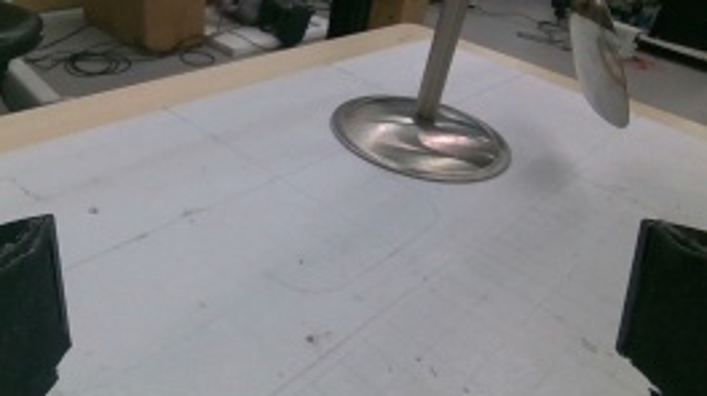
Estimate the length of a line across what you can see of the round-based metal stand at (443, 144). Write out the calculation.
Actual size ≈ 14.7 cm
Opposite edges: (333, 117), (509, 161)
Apparent size = √((509 − 333)² + (161 − 117)²) = 181 px
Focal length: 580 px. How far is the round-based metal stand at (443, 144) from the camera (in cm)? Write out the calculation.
Distance = focal length × actual size / apparent size = 580 × 14.7 / 181 = 47.1 cm
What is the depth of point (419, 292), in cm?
32.1
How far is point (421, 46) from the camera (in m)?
0.699
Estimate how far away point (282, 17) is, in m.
2.492
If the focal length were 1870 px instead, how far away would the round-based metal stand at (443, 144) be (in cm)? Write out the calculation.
Distance = focal length × actual size / apparent size = 1870 × 14.7 / 181 = 151.9 cm
